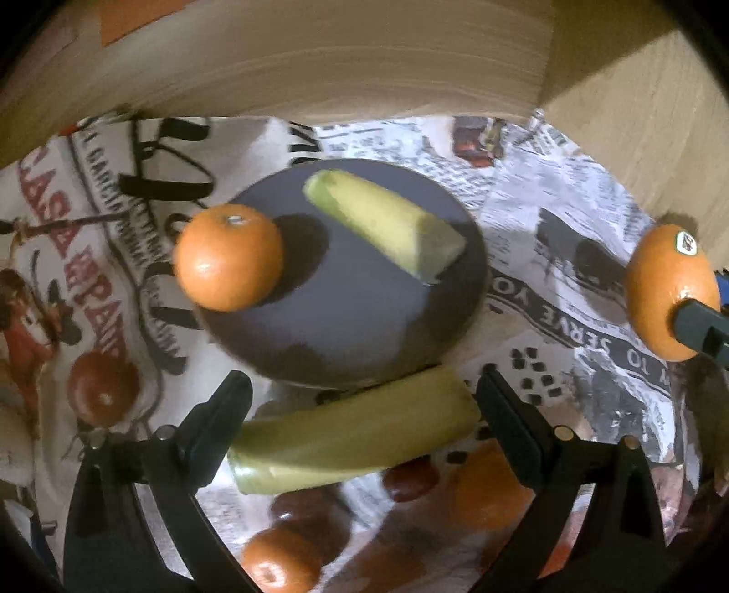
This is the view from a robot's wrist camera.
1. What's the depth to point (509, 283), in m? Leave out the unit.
0.175
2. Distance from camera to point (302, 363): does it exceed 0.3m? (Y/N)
N
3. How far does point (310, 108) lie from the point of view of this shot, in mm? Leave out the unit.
236
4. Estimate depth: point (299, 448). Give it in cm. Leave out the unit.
9.6
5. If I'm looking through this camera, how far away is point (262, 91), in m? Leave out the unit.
0.203
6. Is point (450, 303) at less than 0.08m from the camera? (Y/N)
N
